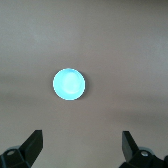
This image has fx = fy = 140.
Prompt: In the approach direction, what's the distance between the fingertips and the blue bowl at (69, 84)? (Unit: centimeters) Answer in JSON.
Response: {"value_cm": 38.2}

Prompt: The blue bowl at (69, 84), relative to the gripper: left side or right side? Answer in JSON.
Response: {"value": "left"}

